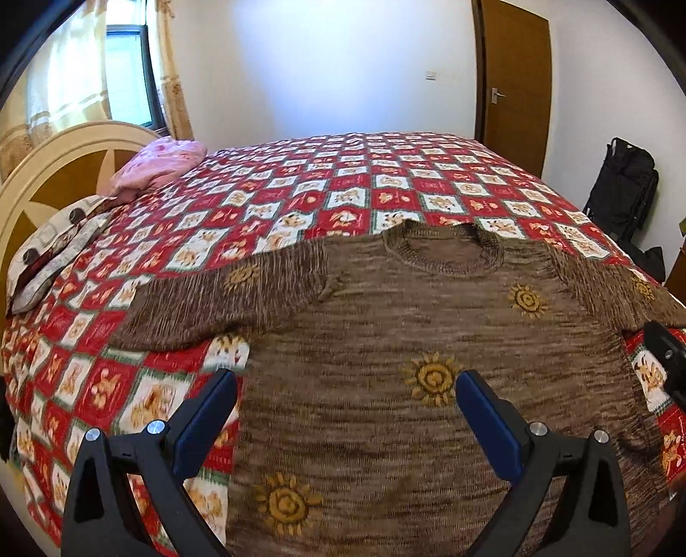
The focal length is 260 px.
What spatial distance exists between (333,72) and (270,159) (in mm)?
1517

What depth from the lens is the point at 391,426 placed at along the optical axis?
0.616 feet

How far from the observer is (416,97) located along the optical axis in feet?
5.751

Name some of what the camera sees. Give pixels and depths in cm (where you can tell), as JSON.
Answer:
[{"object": "bed", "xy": [343, 180], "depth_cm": 59.1}, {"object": "brown sweater", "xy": [386, 343], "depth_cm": 24.6}, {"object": "headboard", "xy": [52, 172]}]

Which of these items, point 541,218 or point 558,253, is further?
point 541,218

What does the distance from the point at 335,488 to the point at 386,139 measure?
1.299 metres

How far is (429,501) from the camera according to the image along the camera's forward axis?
5.56 inches

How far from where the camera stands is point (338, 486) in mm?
157

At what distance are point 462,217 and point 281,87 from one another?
216.5cm

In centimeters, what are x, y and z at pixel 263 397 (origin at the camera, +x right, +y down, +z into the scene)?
(-7.1, 8.8, 20.8)

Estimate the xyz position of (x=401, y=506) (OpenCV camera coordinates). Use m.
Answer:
(0.040, 0.152, 0.142)

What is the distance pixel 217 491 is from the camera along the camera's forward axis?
151mm

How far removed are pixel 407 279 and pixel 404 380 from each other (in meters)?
0.134

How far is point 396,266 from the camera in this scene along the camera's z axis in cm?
32.8

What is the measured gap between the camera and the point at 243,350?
251 millimetres

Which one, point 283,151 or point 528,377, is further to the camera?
point 283,151

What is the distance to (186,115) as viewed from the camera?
137.5 cm

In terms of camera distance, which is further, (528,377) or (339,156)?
(339,156)
